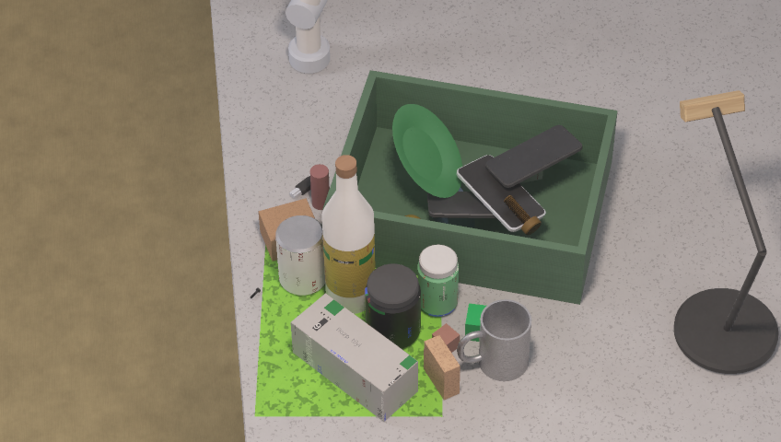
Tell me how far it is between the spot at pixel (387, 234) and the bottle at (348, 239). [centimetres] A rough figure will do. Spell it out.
Fourteen centimetres
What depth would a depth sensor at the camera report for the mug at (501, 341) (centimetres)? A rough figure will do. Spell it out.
Two hundred eighty-nine centimetres
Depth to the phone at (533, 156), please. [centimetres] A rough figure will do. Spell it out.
Three hundred twelve centimetres
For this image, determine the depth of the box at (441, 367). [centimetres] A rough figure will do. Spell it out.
Two hundred ninety centimetres
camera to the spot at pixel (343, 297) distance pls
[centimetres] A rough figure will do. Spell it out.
Three hundred two centimetres
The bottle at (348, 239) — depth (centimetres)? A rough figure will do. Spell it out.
Two hundred ninety-two centimetres
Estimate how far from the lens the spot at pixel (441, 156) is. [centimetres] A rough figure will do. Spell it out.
Three hundred sixteen centimetres
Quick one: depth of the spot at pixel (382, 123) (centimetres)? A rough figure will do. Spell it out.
Three hundred twenty-nine centimetres
